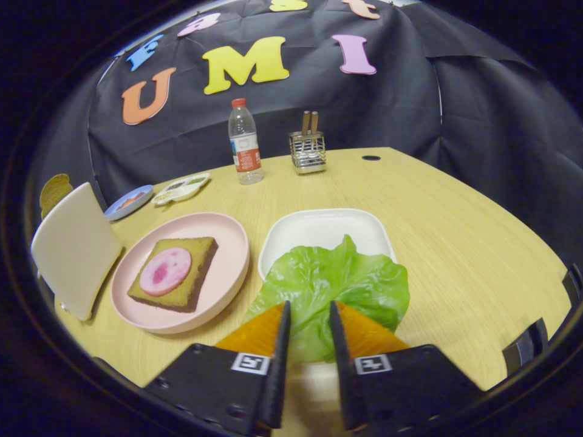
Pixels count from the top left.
[request] Who's farther from the camera here, the pink slice or point (465,188)?
[reply] point (465,188)
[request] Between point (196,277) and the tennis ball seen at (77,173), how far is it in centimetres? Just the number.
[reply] Not in the image.
[request] Give the pixel coordinates of the leafy greens.
[reply] (332,281)
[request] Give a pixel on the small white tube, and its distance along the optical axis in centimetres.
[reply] Not in view.
[request] depth check: point (235,258) vs the white tray seen at (322,227), which is farther
[reply] white tray seen at (322,227)
